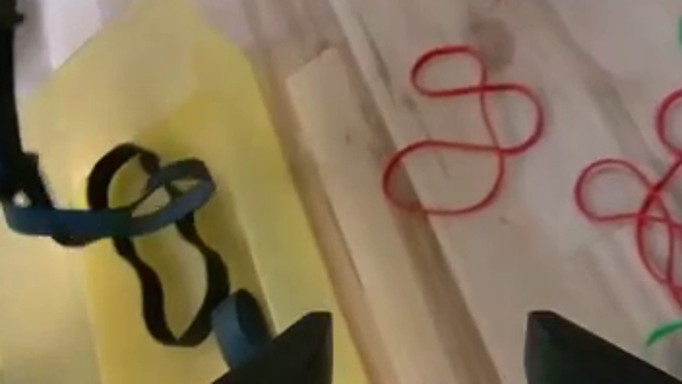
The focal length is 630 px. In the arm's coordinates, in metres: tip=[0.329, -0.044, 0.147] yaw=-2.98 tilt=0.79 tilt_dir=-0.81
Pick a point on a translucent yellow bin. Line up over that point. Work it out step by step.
Translucent yellow bin: at (154, 88)
Going straight down, the gripper lands at: (616, 382)
Offset right in the image ≈ -0.244 m
Offset up in the image ≈ 0.180 m
Image right, in the arm's axes = (cos(yaw), sin(yaw)) = (cos(-2.98), sin(-2.98)) = (-0.987, -0.161)
Image up, in the arm's axes = (-sin(yaw), cos(yaw)) = (0.161, -0.987)
Move = offset right × image right + offset up × image up = -0.244 × (-0.987, -0.161) + 0.180 × (0.161, -0.987) = (0.270, -0.138) m
New position = tip + move = (0.329, -0.044) + (0.270, -0.138) = (0.599, -0.182) m
Length of the move = √(0.270² + (-0.138)²) = 0.303 m
Lined up before the move (within 0.02 m)? 0.303 ≥ 0.02, so no
